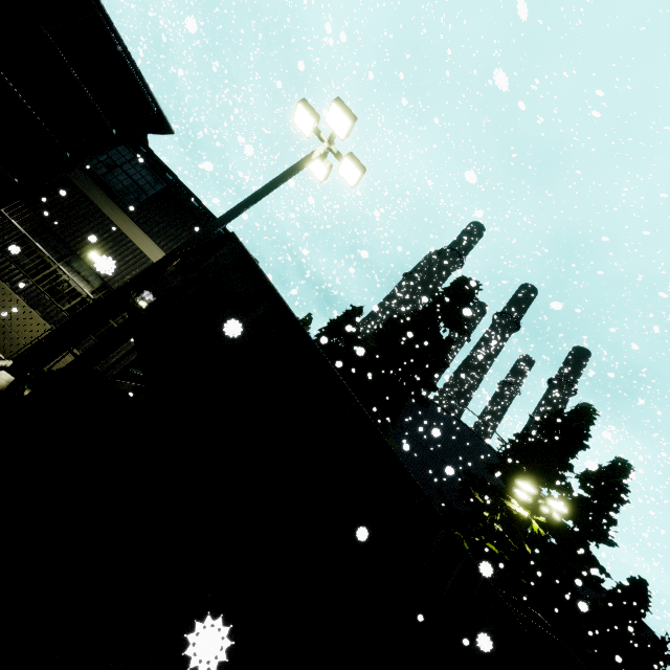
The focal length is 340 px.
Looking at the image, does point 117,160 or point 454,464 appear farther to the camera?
point 454,464

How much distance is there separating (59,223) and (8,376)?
8413mm

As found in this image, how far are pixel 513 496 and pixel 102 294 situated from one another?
64.4 ft

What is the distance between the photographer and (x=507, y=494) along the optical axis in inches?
630

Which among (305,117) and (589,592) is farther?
(589,592)

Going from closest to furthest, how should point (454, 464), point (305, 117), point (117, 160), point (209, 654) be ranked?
point (209, 654), point (305, 117), point (117, 160), point (454, 464)

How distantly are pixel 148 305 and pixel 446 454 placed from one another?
23052 millimetres

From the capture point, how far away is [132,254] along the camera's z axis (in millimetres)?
11180

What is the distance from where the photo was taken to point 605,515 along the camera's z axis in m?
19.4

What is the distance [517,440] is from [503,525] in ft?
15.0

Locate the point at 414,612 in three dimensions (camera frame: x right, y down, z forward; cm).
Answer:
(143, 503, 607)

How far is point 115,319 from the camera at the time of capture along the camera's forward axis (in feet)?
35.4

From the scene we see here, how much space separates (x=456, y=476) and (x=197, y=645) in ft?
77.8

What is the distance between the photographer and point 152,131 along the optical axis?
2.88m

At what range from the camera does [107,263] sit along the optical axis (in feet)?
9.27

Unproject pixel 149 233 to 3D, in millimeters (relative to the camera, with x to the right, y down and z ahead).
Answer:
(-6366, -3461, 11477)

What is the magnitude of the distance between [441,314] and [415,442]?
8.85 meters

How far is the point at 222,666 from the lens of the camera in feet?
13.5

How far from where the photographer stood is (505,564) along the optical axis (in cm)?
1420

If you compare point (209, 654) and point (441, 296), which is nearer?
point (209, 654)

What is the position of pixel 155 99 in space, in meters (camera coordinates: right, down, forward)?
(-1.36, -1.79, 2.55)

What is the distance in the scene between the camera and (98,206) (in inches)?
437

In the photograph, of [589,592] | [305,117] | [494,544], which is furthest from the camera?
[589,592]
